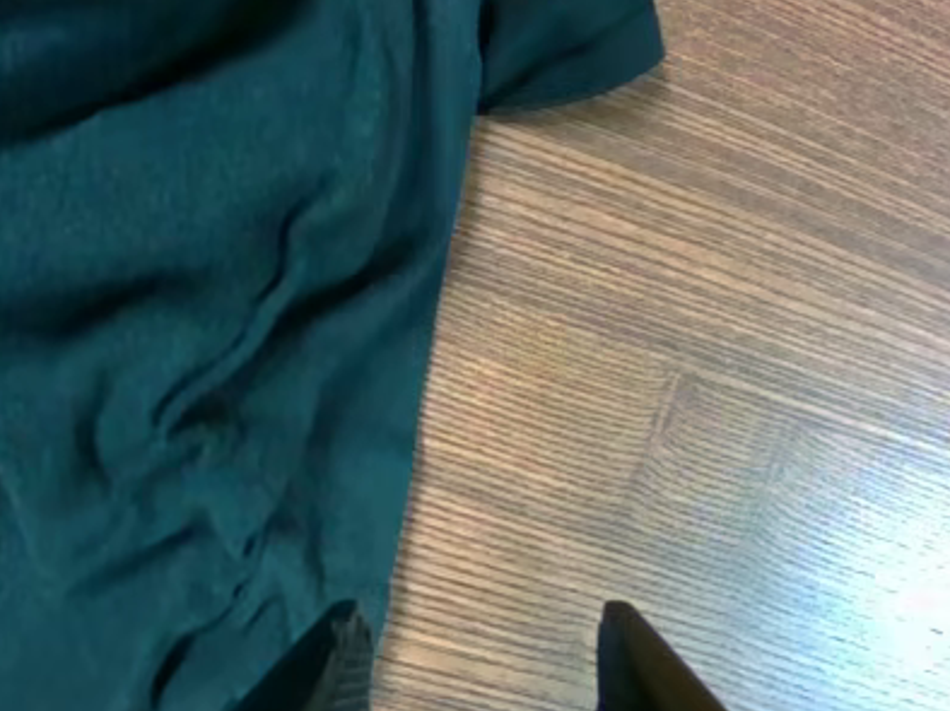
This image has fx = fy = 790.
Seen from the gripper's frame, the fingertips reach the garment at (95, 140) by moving sixty-four millimetres to the left, forty-nine millimetres up and fifty-nine millimetres forward.
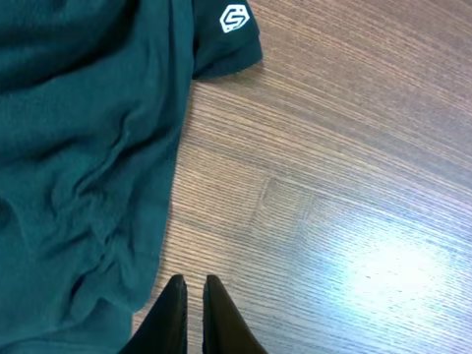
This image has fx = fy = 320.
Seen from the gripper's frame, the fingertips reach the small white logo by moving twenty-four millimetres to the right, seventy-six millimetres up and one hundred fifty-one millimetres forward.
